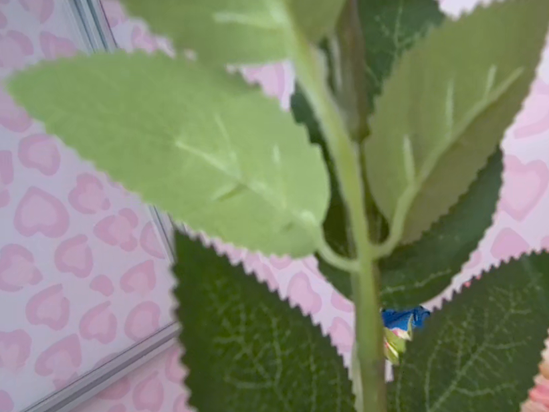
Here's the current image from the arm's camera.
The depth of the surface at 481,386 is 8.0 cm.
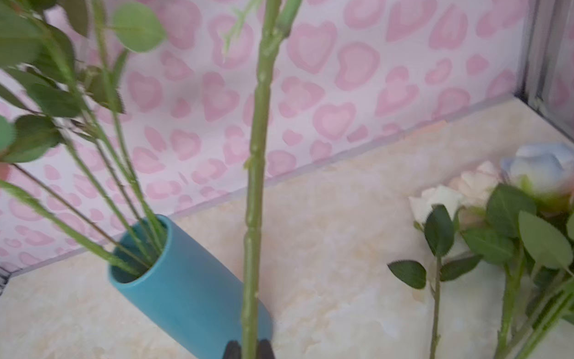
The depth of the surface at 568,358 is 31.1 cm.
